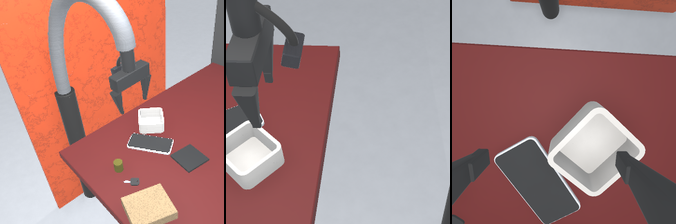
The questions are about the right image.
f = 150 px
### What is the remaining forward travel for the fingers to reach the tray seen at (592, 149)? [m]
About 0.094 m, forward only.

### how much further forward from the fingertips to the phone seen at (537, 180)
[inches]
3.4 in from the fingertips.

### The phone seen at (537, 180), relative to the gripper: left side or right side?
Left for the phone seen at (537, 180).

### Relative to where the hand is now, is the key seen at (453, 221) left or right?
Left.

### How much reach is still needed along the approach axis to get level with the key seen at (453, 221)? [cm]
The key seen at (453, 221) is 9.0 cm ahead.

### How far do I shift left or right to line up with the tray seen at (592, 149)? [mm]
Should be 47 mm to the right.

